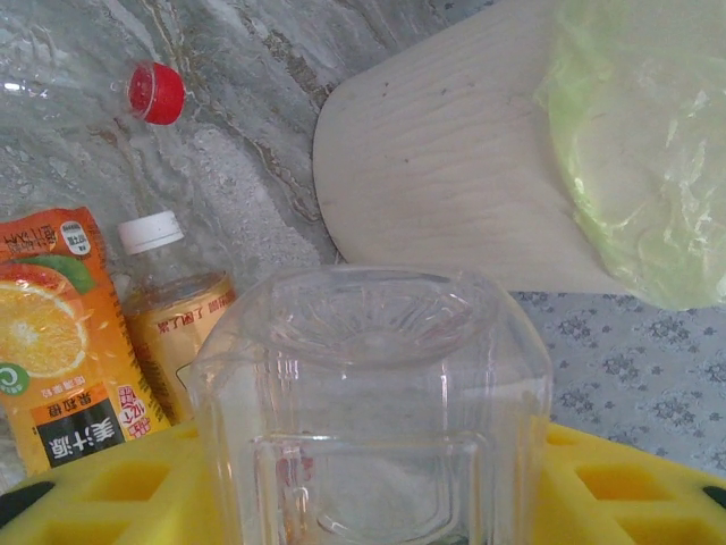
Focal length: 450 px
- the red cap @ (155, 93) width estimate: 30 mm
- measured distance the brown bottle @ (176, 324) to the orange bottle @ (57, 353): 53 mm
